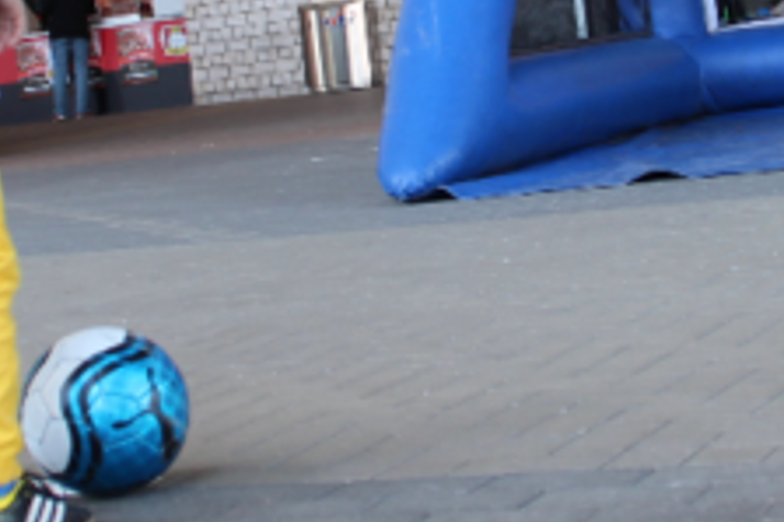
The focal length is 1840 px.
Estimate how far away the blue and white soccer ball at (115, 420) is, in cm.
317.4
